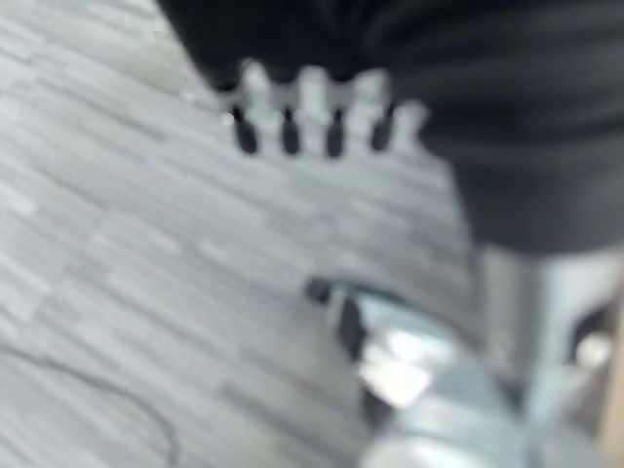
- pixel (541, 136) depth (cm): 9.7
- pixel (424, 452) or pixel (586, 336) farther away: pixel (424, 452)
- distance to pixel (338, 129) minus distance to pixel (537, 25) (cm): 4.7
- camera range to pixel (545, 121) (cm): 9.3
